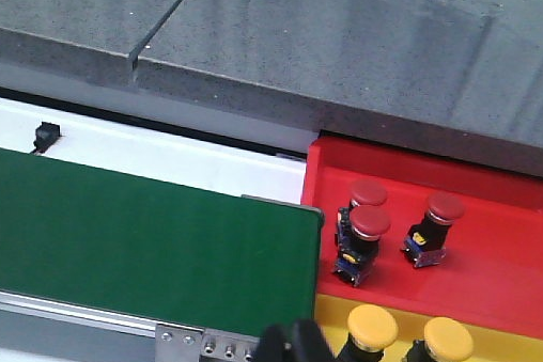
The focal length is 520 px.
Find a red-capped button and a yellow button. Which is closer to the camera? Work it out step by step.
Red-capped button: at (369, 192), depth ~ 50.9 cm
Yellow button: at (449, 344), depth ~ 38.9 cm
Depths: 38.9 < 50.9
Answer: yellow button
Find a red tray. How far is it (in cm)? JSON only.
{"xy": [521, 270], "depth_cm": 57.7}
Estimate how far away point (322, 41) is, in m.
0.716
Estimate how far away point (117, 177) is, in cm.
46.9
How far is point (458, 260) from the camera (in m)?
0.572
